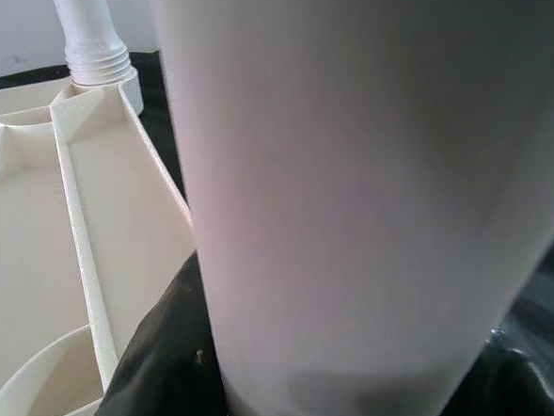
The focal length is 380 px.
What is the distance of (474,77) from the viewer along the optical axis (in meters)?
0.040

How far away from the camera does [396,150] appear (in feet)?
0.142

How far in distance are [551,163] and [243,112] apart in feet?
0.125

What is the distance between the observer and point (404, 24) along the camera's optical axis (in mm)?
38

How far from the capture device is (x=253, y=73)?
0.145 ft

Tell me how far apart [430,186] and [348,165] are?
0.010 metres

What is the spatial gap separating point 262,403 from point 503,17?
0.059 m

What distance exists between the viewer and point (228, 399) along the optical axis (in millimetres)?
64

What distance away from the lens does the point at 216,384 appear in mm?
62

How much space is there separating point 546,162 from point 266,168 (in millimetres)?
34

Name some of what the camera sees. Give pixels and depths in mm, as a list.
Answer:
- leg (355, 174): 45 mm

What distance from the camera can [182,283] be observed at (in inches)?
2.72

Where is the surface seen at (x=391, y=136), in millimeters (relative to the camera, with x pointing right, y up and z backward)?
(13, 8, -43)

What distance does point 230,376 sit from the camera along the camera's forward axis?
0.061m

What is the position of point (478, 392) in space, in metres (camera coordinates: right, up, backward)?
(0.031, -0.029, -0.058)
